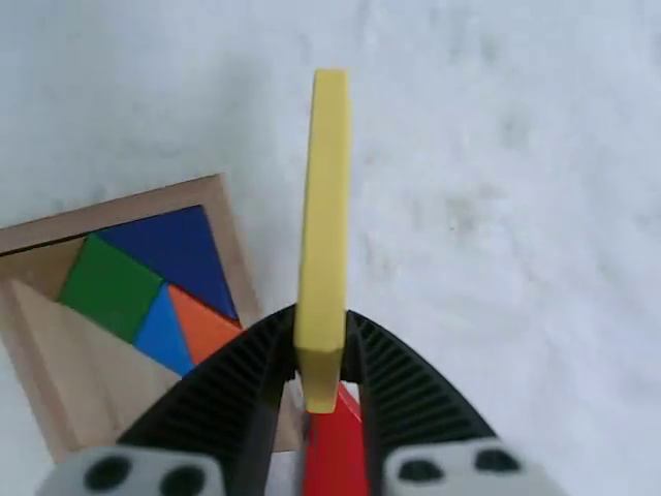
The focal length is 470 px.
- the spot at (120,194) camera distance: 20.1 centimeters.
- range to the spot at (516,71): 16.1 centimeters.
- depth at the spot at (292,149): 18.2 centimeters.
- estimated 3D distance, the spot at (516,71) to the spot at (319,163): 9.0 centimeters.
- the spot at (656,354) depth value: 17.8 centimeters.
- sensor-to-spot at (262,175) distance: 18.7 centimeters.
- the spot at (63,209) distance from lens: 20.8 centimeters.
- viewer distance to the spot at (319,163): 11.6 centimeters.
